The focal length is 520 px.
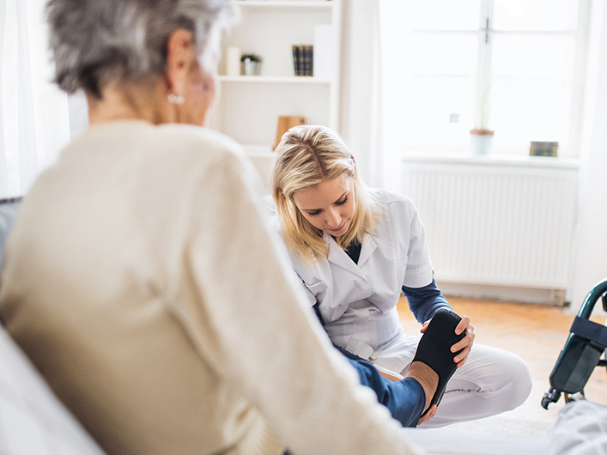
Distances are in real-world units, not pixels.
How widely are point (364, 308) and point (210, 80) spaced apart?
96 centimetres

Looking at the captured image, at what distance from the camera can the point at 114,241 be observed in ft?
1.59

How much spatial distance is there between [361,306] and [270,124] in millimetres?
2084

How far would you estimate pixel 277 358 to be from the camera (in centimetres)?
50

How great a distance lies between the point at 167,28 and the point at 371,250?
38.4 inches

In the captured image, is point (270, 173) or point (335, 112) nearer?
point (270, 173)

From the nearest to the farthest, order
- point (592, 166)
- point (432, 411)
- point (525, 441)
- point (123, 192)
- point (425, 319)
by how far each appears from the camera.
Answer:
point (123, 192) → point (525, 441) → point (432, 411) → point (425, 319) → point (592, 166)

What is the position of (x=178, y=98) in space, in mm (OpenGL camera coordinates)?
(-140, 145, -595)

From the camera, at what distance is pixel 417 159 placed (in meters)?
3.09

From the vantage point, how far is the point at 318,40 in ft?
9.71

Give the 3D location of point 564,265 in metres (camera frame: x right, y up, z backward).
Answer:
(1.53, -0.22, -2.97)

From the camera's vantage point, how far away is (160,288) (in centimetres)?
49

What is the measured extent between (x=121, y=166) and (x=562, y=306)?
10.4ft

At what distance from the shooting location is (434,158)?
10.0 ft

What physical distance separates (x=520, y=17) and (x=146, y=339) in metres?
3.33

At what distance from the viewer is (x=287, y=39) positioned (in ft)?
10.5

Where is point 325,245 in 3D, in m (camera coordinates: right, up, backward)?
(0.06, -0.05, -1.41)

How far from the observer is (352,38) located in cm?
303

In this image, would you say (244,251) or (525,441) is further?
(525,441)

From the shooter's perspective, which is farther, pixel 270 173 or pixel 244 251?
pixel 270 173

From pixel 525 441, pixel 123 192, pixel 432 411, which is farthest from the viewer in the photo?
pixel 432 411

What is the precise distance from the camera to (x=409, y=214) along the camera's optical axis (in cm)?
150

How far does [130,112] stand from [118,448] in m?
0.36
